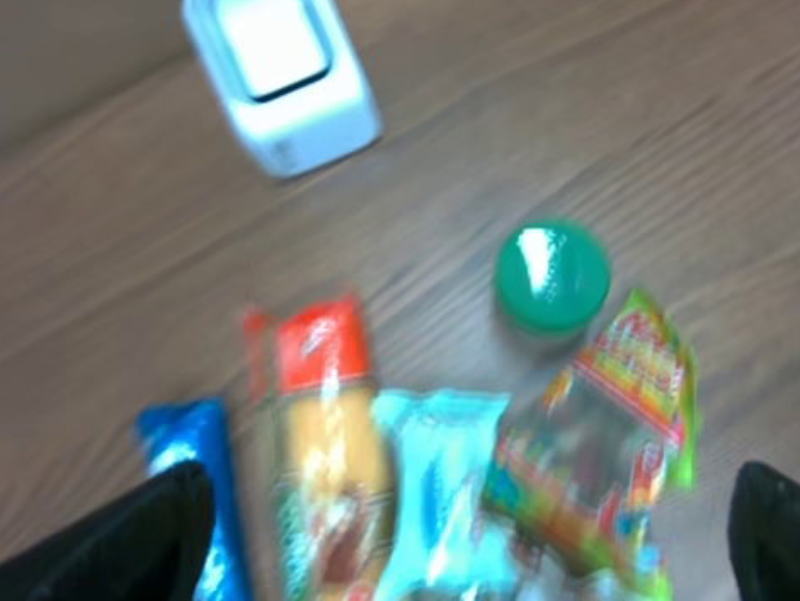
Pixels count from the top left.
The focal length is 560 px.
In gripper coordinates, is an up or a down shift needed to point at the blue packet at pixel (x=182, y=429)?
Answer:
Move down.
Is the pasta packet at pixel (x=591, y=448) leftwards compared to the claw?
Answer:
no
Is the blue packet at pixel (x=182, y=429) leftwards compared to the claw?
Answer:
yes
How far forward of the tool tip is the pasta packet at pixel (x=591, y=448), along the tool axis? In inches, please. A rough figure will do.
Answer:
That'd be 7 inches.
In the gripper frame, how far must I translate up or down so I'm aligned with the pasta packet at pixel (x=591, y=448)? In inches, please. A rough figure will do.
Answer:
The gripper should go 6 inches down.
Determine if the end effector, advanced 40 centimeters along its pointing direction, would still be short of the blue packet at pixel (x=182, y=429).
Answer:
no
